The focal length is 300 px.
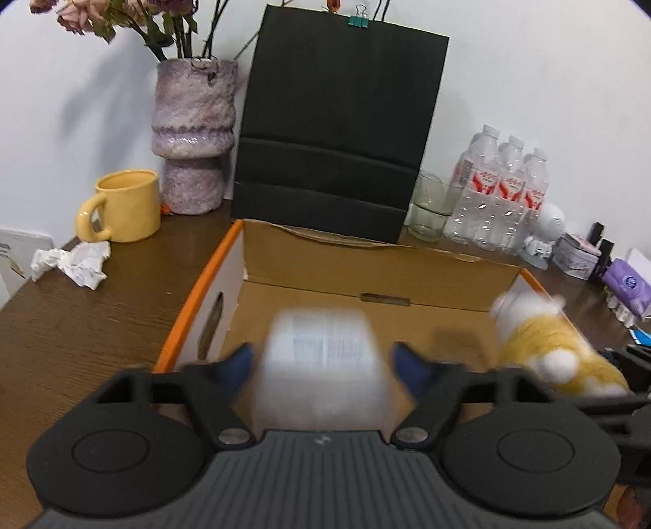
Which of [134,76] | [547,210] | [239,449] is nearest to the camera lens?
[239,449]

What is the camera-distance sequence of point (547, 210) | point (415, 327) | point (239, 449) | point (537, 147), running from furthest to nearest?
point (547, 210) → point (537, 147) → point (415, 327) → point (239, 449)

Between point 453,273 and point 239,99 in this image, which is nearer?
point 453,273

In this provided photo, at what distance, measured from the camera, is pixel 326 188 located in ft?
1.354

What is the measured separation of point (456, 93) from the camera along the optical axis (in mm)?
429

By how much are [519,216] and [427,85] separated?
0.328 metres

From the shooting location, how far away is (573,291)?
0.467m

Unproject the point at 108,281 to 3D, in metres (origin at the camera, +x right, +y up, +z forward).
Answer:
(-0.240, -0.009, 0.276)

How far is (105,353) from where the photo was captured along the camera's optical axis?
203mm

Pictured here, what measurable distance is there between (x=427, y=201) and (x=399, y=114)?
0.559 feet

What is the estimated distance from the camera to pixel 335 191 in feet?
1.361

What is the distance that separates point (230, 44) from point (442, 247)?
1.667ft

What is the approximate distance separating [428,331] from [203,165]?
0.378 meters

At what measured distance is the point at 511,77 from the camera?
39.6 cm

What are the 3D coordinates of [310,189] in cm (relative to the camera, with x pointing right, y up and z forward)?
(-2.0, 11.7, 41.4)

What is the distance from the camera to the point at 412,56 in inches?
12.24

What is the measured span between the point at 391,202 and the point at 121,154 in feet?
1.707

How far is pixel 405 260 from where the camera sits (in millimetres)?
308

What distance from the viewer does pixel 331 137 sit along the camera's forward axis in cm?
37.8

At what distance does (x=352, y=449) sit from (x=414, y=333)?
0.257m

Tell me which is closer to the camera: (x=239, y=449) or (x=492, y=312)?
(x=239, y=449)

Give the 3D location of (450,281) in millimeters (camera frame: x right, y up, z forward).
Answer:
(141, -10, 322)

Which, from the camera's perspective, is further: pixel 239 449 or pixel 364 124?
pixel 364 124
